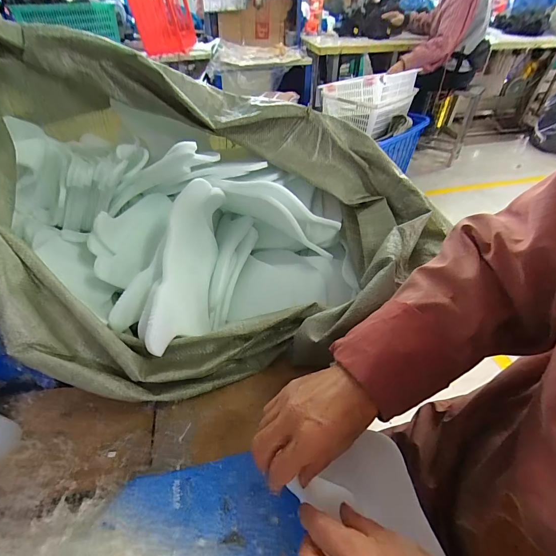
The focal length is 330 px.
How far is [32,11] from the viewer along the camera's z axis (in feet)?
5.874

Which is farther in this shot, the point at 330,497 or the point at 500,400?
the point at 500,400

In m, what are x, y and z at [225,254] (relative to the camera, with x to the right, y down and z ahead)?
(-0.099, -0.041, 0.603)

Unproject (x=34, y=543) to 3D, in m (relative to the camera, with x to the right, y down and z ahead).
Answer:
(-0.245, 0.267, 0.301)

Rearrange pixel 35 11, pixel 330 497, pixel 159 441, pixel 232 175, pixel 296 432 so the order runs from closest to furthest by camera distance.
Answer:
pixel 296 432, pixel 330 497, pixel 159 441, pixel 232 175, pixel 35 11

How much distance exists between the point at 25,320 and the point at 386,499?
16.36 inches

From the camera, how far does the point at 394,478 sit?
13.90 inches

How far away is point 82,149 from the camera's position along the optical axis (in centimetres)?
60.1

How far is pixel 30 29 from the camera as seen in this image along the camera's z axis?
397 mm

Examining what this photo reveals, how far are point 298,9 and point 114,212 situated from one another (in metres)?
2.529

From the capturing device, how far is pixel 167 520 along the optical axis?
313mm

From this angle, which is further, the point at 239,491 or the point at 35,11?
the point at 35,11

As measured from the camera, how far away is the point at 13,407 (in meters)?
0.404

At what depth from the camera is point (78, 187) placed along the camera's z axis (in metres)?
0.489

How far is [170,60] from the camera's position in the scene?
210.1 centimetres

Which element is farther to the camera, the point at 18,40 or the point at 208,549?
the point at 18,40

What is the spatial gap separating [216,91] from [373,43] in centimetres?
217.2

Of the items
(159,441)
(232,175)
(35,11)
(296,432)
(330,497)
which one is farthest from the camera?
(35,11)

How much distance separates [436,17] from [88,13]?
197.3 cm

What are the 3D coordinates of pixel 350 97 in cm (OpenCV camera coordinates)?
(38.1, -95.6, 183.3)

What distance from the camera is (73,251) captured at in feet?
1.626

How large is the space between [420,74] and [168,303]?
7.528ft

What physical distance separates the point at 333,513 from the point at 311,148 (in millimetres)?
510
